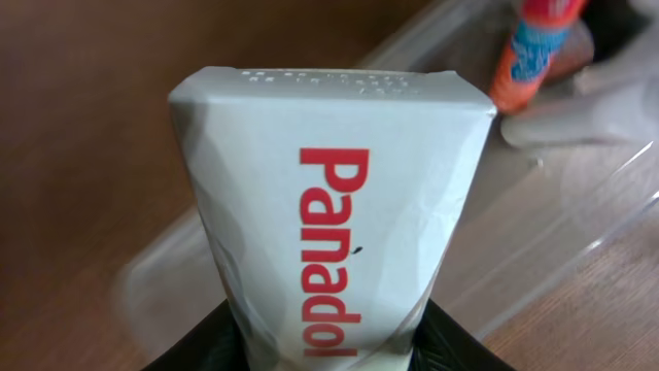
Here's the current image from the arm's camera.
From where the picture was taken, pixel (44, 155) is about 257 millimeters away.
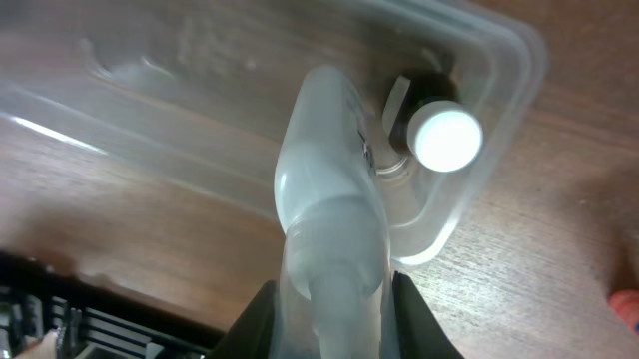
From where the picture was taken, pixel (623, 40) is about 217 millimeters away.
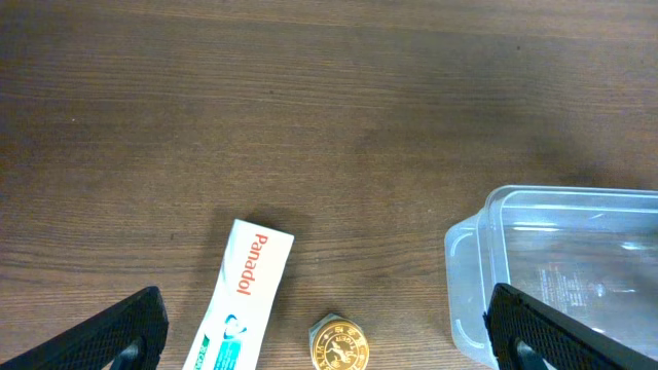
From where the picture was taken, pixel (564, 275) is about 312 millimeters away.
